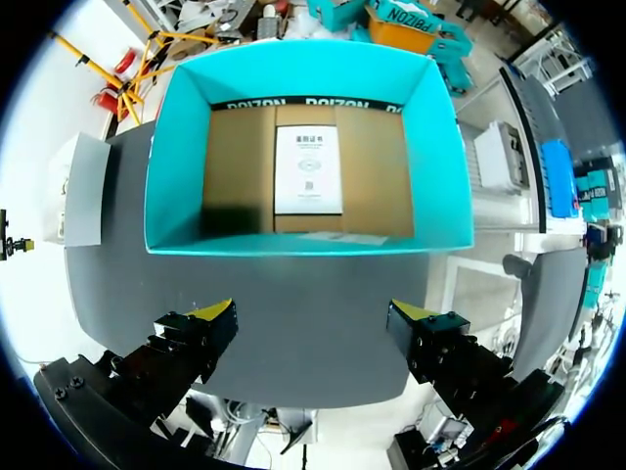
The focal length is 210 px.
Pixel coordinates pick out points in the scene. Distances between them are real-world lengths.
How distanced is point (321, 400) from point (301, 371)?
4.26 inches

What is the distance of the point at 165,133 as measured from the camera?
209 millimetres

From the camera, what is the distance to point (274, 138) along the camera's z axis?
34.3cm

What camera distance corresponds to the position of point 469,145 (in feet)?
3.316

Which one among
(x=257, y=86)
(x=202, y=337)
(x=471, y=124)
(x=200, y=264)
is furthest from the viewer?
(x=471, y=124)

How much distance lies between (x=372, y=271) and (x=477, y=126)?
5.060ft

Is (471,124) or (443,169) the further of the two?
(471,124)

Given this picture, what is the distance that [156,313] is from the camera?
0.346m

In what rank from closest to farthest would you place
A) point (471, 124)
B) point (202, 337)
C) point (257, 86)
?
point (202, 337) → point (257, 86) → point (471, 124)

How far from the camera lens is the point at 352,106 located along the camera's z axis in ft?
1.105

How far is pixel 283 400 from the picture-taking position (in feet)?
1.164

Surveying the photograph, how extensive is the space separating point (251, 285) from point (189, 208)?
0.568ft

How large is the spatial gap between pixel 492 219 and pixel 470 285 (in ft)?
1.560

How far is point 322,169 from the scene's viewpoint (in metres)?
0.347

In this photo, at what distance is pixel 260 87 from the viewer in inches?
11.30

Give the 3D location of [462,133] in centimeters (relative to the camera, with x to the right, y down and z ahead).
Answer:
(99.0, -66.5, 100.7)

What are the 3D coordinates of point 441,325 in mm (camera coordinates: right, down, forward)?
(55, 40, 70)

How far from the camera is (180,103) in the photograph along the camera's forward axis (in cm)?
22.4

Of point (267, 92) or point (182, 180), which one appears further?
point (267, 92)

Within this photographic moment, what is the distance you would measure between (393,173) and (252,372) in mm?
488

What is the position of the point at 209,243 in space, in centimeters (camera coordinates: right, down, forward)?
(-13.4, 1.3, 24.0)

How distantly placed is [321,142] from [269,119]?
0.358 ft
